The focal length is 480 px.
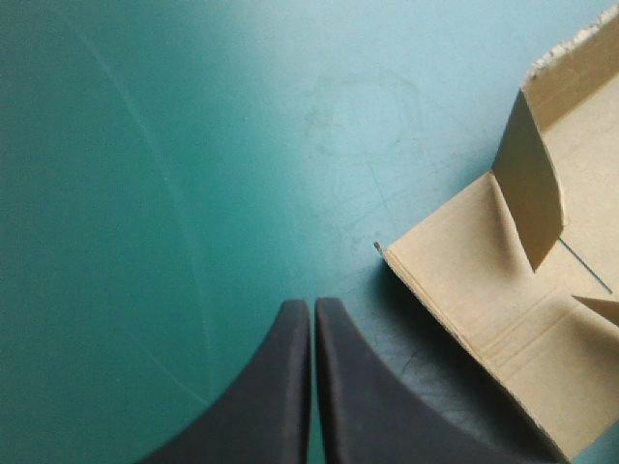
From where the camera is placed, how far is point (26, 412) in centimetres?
32.9

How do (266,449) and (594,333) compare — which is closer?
(266,449)

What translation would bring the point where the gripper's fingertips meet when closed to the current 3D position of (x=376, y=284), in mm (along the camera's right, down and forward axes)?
(49, 23, 217)

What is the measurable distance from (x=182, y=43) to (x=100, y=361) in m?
0.258

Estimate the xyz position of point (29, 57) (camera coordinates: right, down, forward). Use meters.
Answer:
(-0.236, -0.129, 0.414)

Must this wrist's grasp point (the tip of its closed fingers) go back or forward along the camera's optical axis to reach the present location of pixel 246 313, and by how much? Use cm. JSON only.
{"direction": "forward", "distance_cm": 21.8}

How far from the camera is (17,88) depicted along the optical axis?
405mm

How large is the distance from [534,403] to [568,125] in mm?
200

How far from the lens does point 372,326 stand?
330mm

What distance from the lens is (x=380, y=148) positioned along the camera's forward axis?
36.5 centimetres

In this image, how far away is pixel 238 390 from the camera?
7.8 centimetres

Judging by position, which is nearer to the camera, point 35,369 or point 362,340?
point 362,340

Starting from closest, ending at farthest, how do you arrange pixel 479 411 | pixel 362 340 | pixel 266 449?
pixel 266 449 → pixel 362 340 → pixel 479 411

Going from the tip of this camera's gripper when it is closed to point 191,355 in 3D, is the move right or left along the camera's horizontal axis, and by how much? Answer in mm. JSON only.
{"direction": "left", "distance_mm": 80}

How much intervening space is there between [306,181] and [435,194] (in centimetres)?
9.6

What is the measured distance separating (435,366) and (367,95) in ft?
0.680

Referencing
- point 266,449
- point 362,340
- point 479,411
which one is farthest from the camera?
point 479,411

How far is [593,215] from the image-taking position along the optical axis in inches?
13.39

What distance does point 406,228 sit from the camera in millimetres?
347

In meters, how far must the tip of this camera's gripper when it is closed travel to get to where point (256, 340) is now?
0.224

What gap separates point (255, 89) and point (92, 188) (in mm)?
150

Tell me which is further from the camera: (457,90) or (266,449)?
(457,90)

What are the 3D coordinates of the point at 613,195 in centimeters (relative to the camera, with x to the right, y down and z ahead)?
(21.8, -0.9, 34.3)

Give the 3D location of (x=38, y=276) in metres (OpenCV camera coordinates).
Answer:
(-0.197, 0.051, 0.356)

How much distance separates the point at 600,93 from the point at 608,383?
209 mm

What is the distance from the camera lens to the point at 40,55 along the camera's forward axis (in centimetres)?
41.3

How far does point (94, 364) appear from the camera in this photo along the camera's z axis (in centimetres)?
33.5
